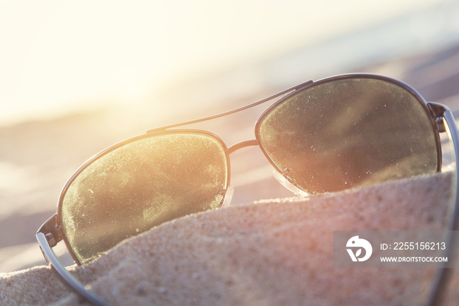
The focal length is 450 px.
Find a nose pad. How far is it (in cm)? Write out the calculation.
Location: (288, 183)
Edge pixels: (274, 171), (305, 196)
Size in pixels = sqrt((305 - 274)^2 + (196 - 171)^2) = 40 px
Actual size ≈ 1.4 cm
Depth = focal length * actual size / size in pixels = 450 * 1.4 / 40 = 15.8 cm
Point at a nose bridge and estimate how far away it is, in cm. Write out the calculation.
Location: (242, 145)
Edge pixels: (226, 150), (258, 140)
Size in pixels = sqrt((258 - 226)^2 + (150 - 140)^2) = 34 px
Actual size ≈ 1.1 cm
Depth = focal length * actual size / size in pixels = 450 * 1.1 / 34 = 14.6 cm
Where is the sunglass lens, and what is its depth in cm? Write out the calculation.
Location: (349, 135)
Edge pixels: (258, 136), (437, 132)
Size in pixels = sqrt((437 - 258)^2 + (136 - 132)^2) = 179 px
Actual size ≈ 5.9 cm
Depth = focal length * actual size / size in pixels = 450 * 5.9 / 179 = 14.8 cm
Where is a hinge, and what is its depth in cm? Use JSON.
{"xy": [52, 231], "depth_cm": 13.7}
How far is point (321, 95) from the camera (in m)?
0.152
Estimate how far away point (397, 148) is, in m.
0.143
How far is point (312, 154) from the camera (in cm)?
15.4
